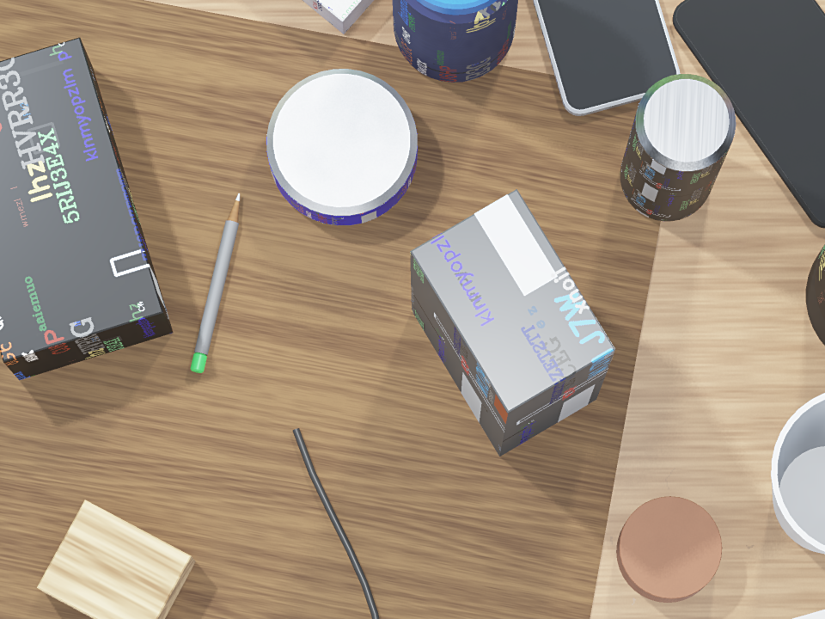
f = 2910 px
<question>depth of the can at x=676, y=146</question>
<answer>Its depth is about 1.53 m.</answer>
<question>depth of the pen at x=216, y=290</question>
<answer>Its depth is about 1.65 m.</answer>
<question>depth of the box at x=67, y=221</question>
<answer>Its depth is about 1.60 m.</answer>
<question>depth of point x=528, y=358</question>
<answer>Its depth is about 1.47 m.</answer>
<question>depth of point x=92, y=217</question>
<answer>Its depth is about 1.60 m.</answer>
